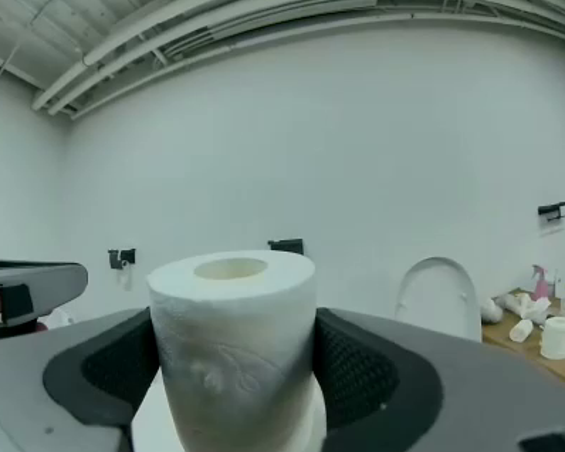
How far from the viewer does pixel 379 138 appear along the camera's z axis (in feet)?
3.881

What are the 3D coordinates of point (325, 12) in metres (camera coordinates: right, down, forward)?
(0.416, -1.550, 1.171)

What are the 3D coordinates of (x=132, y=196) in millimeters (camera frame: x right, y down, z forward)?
(-1132, -205, 1364)

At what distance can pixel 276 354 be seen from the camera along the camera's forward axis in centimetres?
7.1

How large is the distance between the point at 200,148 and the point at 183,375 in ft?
4.815

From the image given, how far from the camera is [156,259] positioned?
4.277ft

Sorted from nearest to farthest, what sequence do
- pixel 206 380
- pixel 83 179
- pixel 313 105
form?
pixel 206 380 < pixel 313 105 < pixel 83 179

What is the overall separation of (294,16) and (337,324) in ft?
6.301

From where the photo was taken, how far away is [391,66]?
3.913 feet

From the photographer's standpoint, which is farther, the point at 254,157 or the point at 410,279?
the point at 254,157

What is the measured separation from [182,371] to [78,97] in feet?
9.914

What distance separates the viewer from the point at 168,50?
48.09 inches

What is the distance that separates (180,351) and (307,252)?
45.09 inches

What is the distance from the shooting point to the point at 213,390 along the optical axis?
6.6cm

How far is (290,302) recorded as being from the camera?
7.2 centimetres

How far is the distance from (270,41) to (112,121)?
5.276ft

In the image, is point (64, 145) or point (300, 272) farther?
point (64, 145)

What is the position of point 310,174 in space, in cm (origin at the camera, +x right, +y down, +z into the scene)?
(16.3, -29.2, 121.6)

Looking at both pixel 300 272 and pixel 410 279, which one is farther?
pixel 410 279

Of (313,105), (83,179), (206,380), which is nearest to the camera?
(206,380)

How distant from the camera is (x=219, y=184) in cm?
127.8

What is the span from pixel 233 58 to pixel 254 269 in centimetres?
182.9

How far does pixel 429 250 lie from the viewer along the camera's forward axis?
1.119 meters
